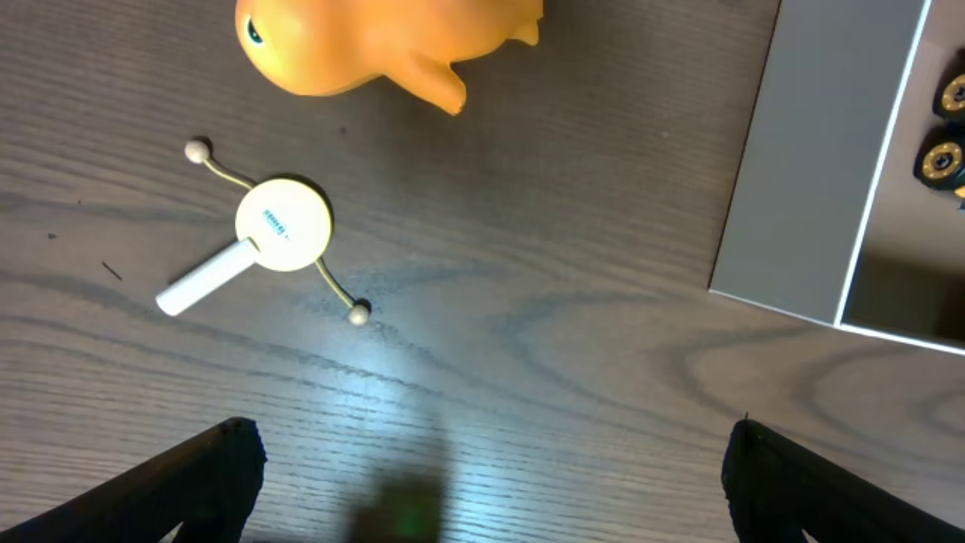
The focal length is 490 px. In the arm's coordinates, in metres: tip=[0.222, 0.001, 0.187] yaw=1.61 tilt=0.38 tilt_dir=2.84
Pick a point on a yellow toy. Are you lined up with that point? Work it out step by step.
Yellow toy: pixel (323, 44)
Where the gripper would land: (439, 295)
Error right in the image ≈ -0.052 m
Error up in the image ≈ 0.119 m
Image right, in the arm's axes = (cos(yaw), sin(yaw)) = (cos(1.61), sin(1.61)) = (-0.039, 0.999)
Image up, in the arm's axes = (-sin(yaw), cos(yaw)) = (-0.999, -0.039)
Move = error right × image right + error up × image up = -0.052 × (-0.039, 0.999) + 0.119 × (-0.999, -0.039) = (-0.117, -0.057) m
Goal = tip + move = (0.222, 0.001) + (-0.117, -0.057) = (0.105, -0.056) m
Length of the move = √((-0.117)² + (-0.057)²) = 0.130 m
Lined up (within 0.02 m)? 0.130 ≥ 0.02, so no
